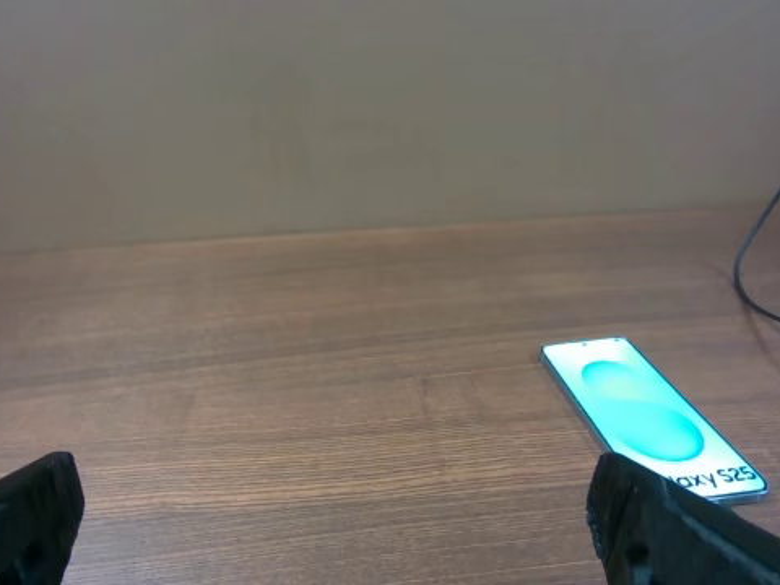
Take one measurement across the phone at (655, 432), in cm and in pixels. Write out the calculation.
Actual size ≈ 14.0 cm
Opposite edges: (567, 343), (722, 501)
Size in the image = √((722 − 567)² + (501 − 343)²) = 221 px
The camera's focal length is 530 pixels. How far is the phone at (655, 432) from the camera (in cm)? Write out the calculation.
Distance from the camera = focal length × actual size / size in the image = 530 × 14.0 / 221 = 33.6 cm
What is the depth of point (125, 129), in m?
0.550
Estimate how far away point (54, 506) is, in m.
0.086
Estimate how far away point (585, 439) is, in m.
0.325
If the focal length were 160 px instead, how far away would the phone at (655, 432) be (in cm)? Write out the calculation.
Distance from the camera = focal length × actual size / size in the image = 160 × 14.0 / 221 = 10.1 cm
